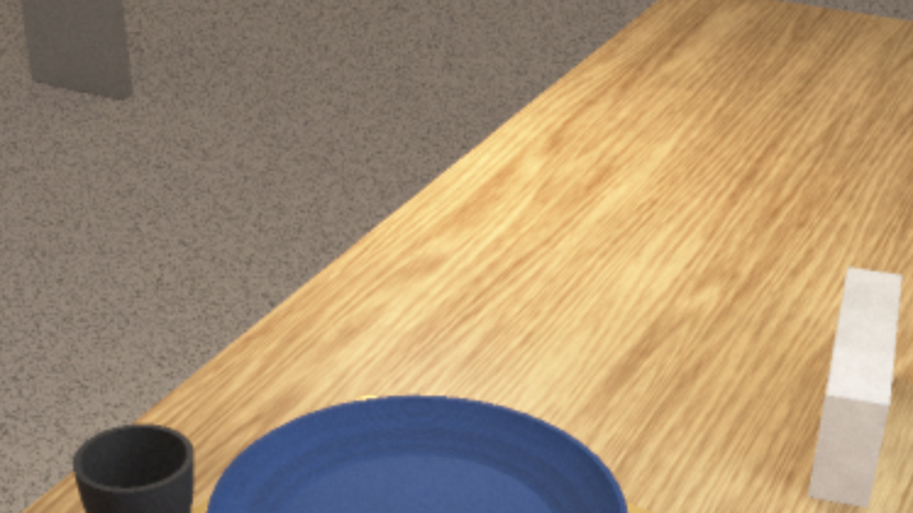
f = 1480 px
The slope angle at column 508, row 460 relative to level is 28 degrees.
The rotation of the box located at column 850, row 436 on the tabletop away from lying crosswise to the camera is 73 degrees.
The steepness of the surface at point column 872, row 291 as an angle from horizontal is 0 degrees.
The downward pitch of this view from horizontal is 27 degrees.
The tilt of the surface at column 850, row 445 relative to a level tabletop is 90 degrees.
